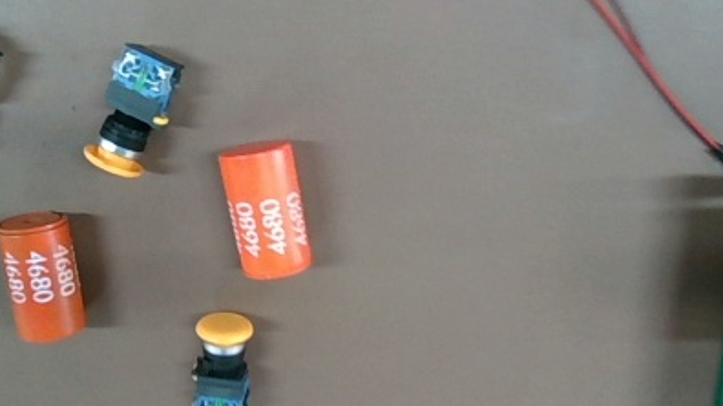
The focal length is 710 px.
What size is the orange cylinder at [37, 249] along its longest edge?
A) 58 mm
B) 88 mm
B
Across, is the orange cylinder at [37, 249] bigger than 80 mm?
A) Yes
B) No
B
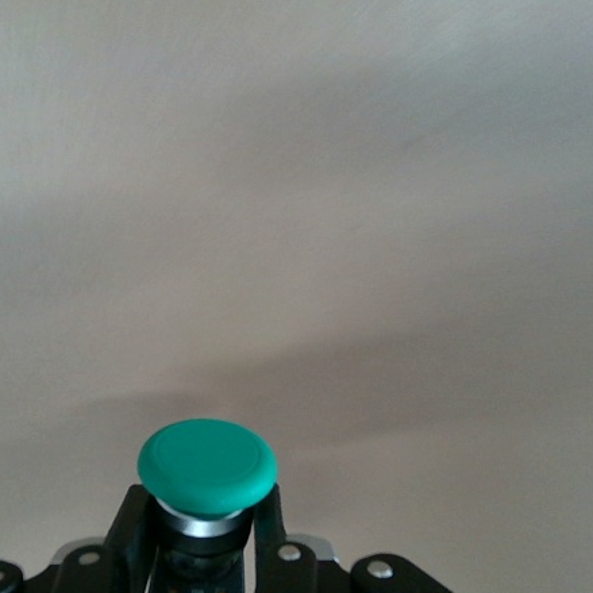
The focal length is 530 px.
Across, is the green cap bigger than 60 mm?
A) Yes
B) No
B
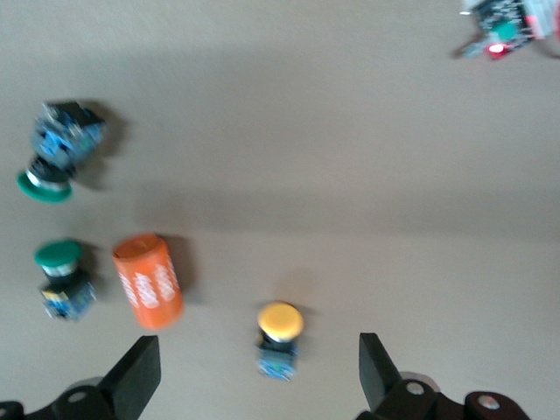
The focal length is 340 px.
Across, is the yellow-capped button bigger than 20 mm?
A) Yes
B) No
A
